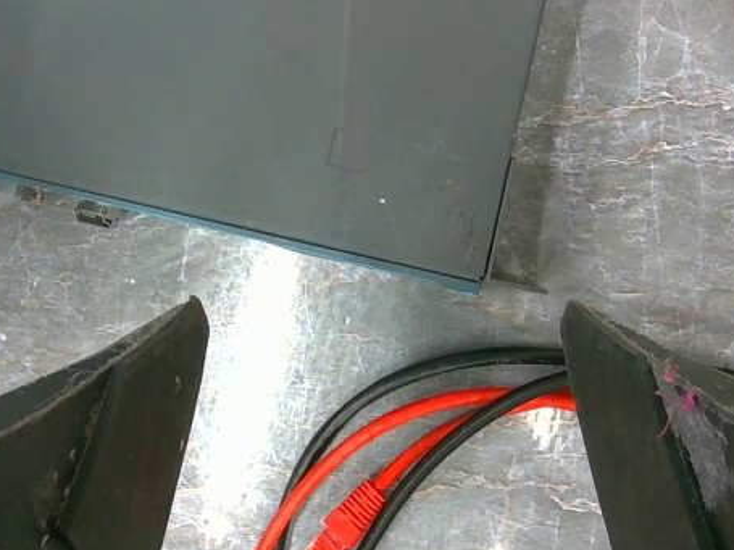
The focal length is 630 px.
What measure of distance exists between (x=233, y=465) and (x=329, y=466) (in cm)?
4.3

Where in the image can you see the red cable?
(428, 433)

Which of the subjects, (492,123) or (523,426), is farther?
(523,426)

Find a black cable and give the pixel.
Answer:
(408,373)

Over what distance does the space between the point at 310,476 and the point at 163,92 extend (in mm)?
152

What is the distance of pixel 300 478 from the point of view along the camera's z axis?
25.4cm

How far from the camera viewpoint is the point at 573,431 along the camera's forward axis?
9.39 inches

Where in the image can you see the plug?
[339, 541]

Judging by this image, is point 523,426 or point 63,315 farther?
point 63,315

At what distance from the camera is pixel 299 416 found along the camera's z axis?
0.844 ft

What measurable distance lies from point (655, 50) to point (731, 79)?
0.030 metres

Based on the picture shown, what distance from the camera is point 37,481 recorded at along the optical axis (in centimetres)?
8.2

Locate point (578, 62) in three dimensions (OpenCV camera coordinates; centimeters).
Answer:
(8.2, -8.2, 23.6)

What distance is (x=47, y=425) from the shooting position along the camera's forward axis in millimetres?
85

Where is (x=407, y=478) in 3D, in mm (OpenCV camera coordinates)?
(15, 76, 241)

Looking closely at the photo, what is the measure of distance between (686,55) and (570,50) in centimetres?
4.3

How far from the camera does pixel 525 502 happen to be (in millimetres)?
242

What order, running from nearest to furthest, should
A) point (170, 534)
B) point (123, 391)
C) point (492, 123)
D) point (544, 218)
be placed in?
point (123, 391)
point (492, 123)
point (544, 218)
point (170, 534)

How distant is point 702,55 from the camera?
0.747 ft

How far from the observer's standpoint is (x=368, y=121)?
0.678ft
